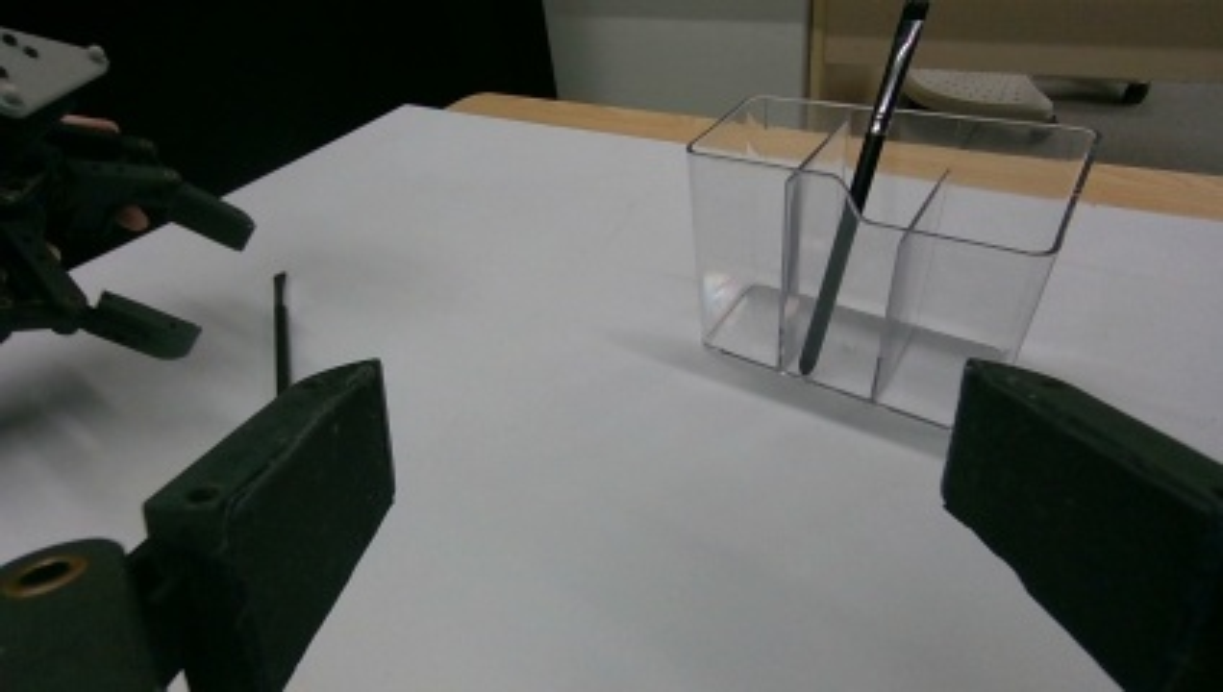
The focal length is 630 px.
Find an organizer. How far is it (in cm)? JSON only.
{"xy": [961, 220], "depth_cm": 24.9}
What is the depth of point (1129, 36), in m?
1.09
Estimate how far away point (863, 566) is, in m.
0.21
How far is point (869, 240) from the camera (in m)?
0.21
